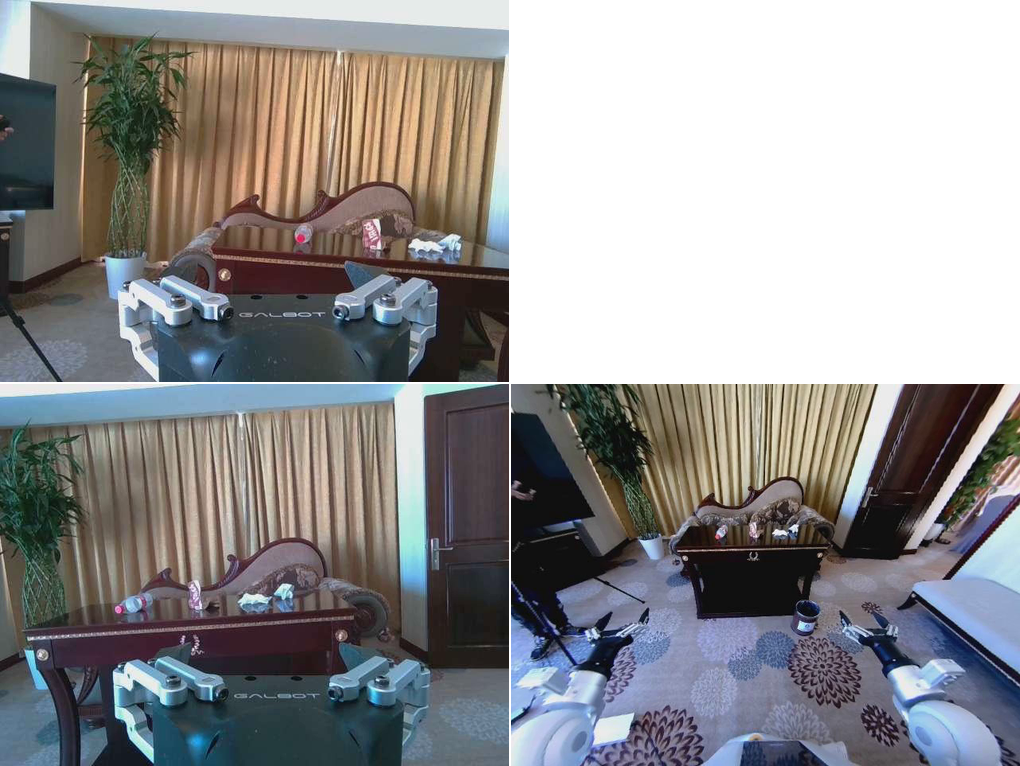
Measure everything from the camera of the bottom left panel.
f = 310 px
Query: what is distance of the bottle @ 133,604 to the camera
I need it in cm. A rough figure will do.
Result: 125 cm.
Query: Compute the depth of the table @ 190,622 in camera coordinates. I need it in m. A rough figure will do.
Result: 1.10 m.
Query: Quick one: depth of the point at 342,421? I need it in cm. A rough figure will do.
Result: 315 cm.
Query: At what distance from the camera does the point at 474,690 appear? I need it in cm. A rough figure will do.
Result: 202 cm.
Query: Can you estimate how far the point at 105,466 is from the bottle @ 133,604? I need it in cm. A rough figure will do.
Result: 246 cm.
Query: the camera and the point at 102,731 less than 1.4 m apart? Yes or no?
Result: No.
